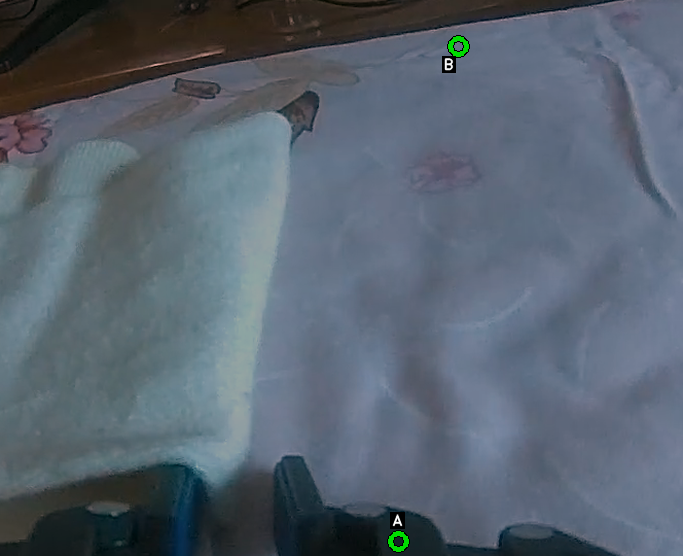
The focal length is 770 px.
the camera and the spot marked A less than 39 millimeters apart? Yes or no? No.
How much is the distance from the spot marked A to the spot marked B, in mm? 292 millimeters.
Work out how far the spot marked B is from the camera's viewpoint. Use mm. 343 millimeters.
